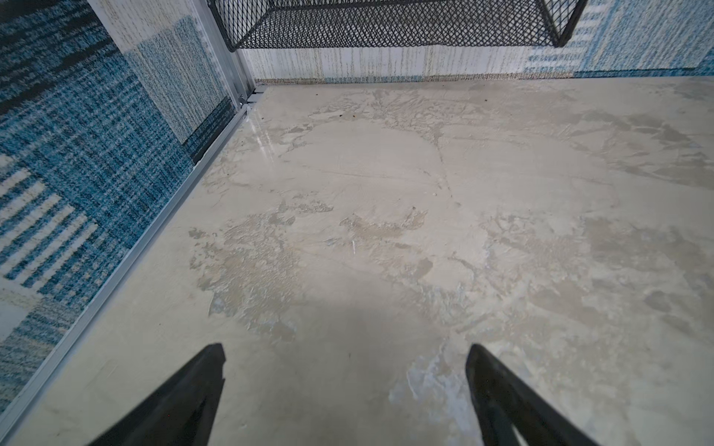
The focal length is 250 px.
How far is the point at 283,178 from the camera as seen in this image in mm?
264

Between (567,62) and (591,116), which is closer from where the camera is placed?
(591,116)

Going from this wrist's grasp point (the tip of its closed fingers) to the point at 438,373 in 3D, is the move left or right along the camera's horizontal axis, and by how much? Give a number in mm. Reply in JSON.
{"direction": "right", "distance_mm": 57}

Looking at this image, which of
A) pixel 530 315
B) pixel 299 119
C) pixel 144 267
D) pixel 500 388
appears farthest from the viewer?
pixel 299 119

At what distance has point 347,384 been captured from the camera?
5.81 inches

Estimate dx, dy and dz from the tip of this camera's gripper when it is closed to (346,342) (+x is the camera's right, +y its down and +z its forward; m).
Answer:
(0.003, 0.026, 0.068)

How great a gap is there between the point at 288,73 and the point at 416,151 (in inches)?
10.81

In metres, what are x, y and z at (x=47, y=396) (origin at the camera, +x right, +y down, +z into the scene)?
(-0.193, 0.111, 0.163)

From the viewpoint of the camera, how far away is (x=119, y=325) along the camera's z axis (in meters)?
0.19

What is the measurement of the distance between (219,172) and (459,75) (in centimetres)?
34.9

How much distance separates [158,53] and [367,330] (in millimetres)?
383

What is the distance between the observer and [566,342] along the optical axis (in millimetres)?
148

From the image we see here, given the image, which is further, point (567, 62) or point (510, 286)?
point (567, 62)

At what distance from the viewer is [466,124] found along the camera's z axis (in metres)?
0.28

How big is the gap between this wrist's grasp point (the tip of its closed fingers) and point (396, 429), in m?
0.07

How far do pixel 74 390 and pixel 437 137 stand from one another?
0.35 metres

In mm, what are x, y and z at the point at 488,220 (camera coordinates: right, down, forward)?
(120, 4, 204)

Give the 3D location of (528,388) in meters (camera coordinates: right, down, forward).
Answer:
(0.052, 0.045, 0.070)

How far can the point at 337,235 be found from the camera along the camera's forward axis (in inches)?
8.36

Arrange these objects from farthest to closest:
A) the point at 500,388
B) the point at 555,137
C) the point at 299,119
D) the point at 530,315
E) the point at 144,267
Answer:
the point at 299,119, the point at 555,137, the point at 144,267, the point at 530,315, the point at 500,388

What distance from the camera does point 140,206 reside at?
29.8 cm

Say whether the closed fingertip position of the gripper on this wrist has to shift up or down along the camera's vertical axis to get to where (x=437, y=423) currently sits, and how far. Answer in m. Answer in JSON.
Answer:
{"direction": "down", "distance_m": 0.053}

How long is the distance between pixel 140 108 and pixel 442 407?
1.293 feet

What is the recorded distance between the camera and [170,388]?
0.07 meters

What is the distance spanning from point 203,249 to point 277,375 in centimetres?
12.4

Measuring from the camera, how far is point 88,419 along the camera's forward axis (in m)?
0.15

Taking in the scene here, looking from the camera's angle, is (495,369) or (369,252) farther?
(369,252)
